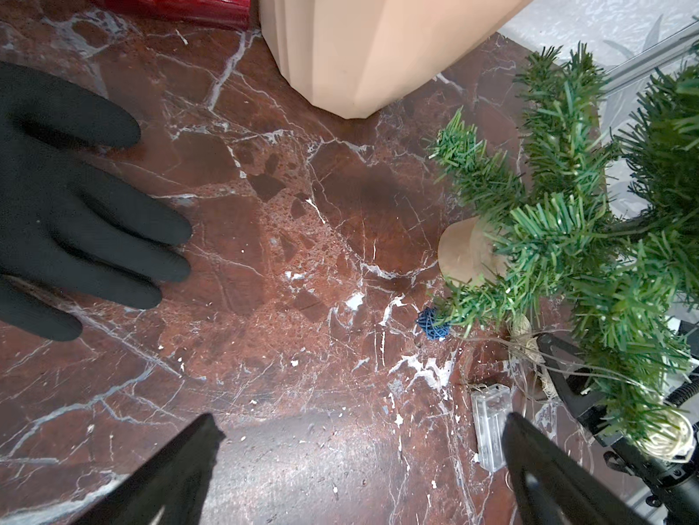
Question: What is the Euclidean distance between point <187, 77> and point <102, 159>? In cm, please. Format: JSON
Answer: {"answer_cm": 9}

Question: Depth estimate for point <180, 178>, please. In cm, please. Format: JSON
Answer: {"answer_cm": 23}

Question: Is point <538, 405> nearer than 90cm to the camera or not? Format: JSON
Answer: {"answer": true}

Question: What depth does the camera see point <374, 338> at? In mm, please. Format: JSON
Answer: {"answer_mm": 297}

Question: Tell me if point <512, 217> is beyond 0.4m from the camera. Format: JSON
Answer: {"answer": false}

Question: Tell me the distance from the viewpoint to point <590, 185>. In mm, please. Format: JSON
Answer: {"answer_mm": 174}

